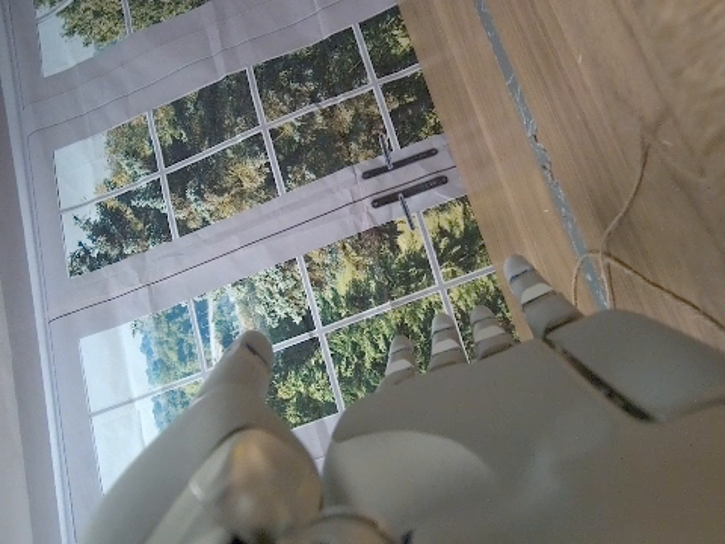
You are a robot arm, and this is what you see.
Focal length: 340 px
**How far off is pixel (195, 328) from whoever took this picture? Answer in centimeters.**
approximately 56.5 cm

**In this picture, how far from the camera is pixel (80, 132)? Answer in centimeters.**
approximately 66.6 cm

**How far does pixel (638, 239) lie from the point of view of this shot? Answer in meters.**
approximately 0.175 m

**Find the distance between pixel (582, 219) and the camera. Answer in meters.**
approximately 0.223 m

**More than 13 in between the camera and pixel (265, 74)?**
yes

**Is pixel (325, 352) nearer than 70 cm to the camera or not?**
yes

